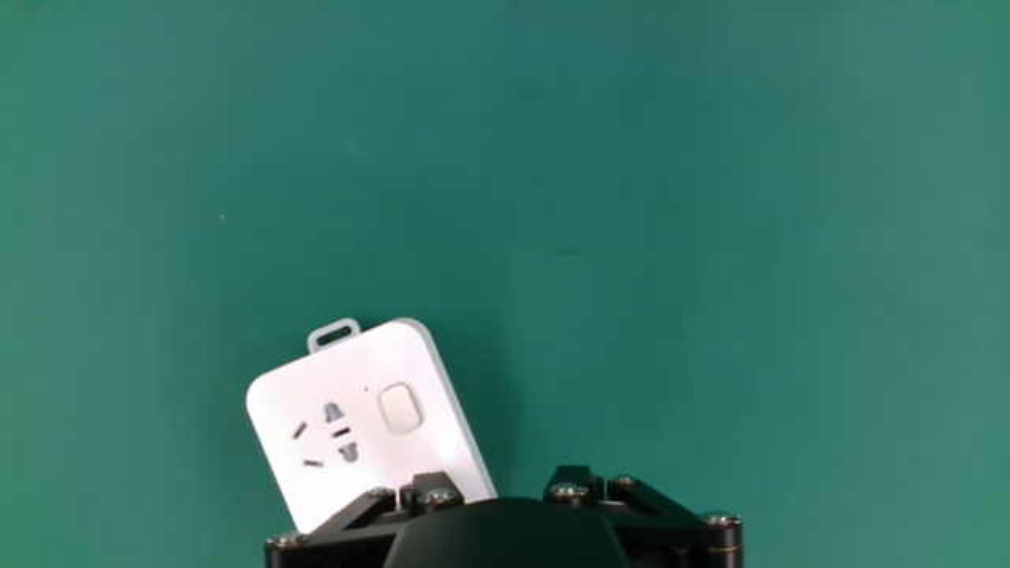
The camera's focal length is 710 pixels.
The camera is three hundred four millimetres above the table.
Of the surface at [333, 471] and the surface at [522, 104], the surface at [333, 471] is higher.
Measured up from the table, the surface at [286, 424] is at twenty-nine millimetres.
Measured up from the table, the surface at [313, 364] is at twenty-nine millimetres.
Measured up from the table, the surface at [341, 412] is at twenty-nine millimetres.
